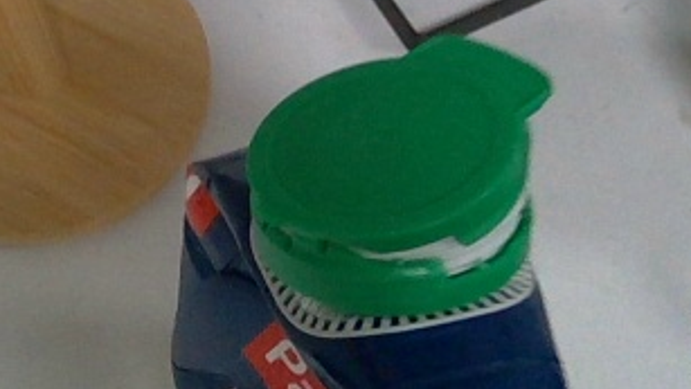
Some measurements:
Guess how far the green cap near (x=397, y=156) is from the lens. I'd estimate 9.4 centimetres.
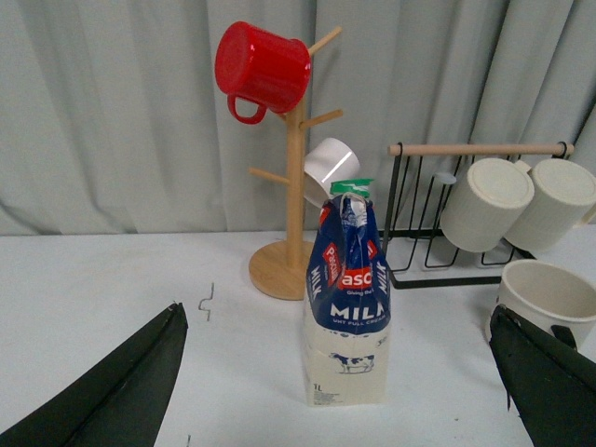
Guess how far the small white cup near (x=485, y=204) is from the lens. I'd estimate 40.7 centimetres.
